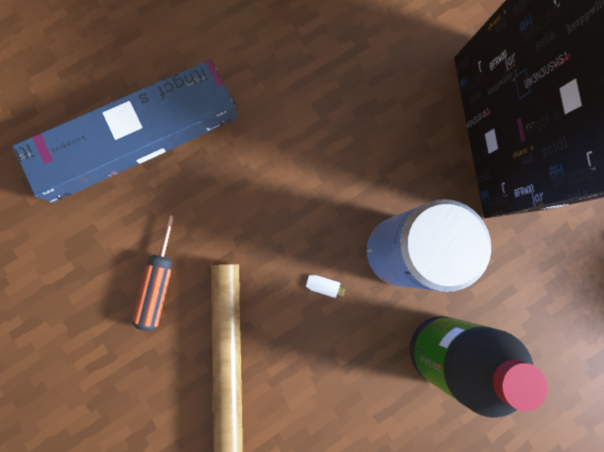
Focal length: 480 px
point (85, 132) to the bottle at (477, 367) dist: 367 mm
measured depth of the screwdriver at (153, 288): 420 mm
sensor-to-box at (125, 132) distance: 415 mm
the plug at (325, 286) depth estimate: 449 mm
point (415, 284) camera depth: 362 mm
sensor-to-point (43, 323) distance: 431 mm
